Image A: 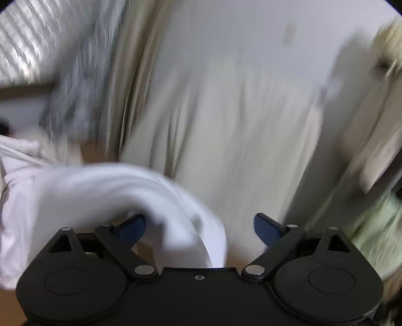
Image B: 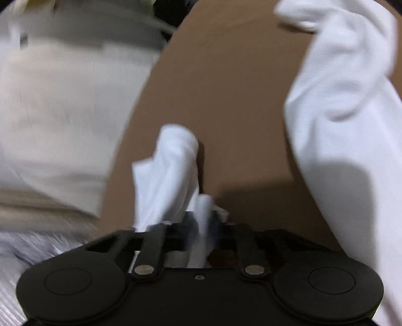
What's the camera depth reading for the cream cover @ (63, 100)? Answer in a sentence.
It's about 447 mm away.
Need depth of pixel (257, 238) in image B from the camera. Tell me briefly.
About 81 mm.
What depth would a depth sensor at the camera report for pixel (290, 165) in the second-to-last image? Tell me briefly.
648 mm or so.
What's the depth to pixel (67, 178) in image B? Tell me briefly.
Around 621 mm.
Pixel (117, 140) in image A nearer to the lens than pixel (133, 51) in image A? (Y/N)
N.
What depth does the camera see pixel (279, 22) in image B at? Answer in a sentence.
That's 117 mm.
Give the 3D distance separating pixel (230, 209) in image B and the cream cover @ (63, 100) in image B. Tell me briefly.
approx 628 mm
